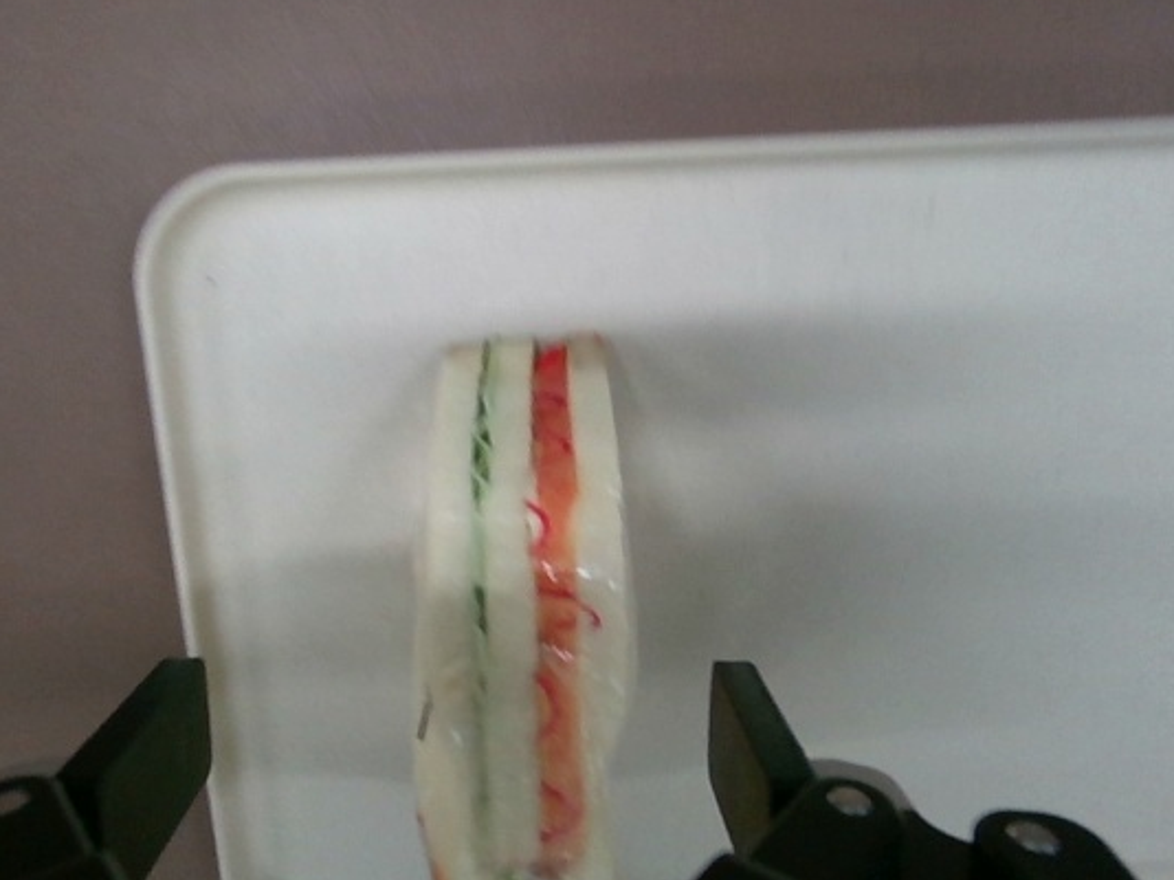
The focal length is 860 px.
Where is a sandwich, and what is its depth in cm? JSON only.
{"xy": [524, 621], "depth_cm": 19.4}
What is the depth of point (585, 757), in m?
0.190
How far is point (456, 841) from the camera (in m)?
0.185
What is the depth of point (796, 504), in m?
0.267
